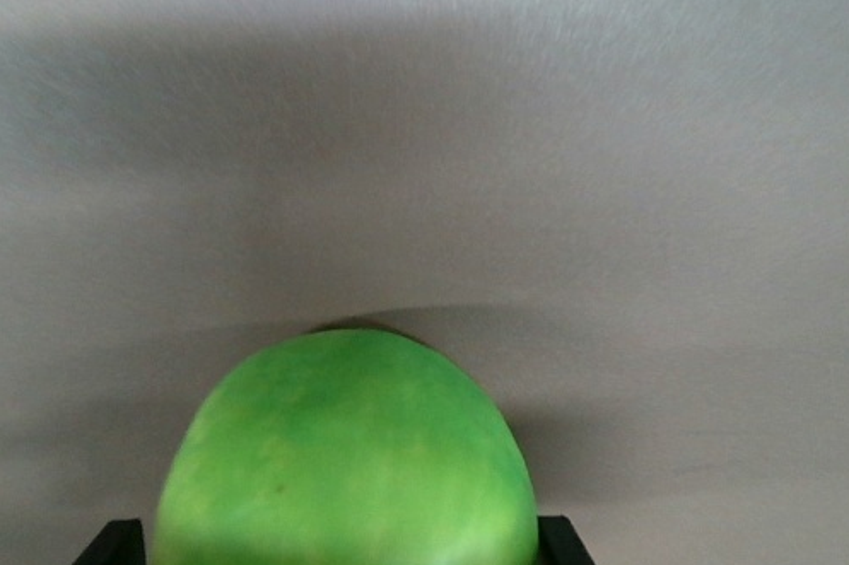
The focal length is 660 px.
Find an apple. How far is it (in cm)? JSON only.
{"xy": [347, 526], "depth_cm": 11.1}
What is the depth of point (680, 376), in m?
0.165
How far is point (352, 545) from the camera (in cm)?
11.0
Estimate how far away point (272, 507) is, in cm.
11.2
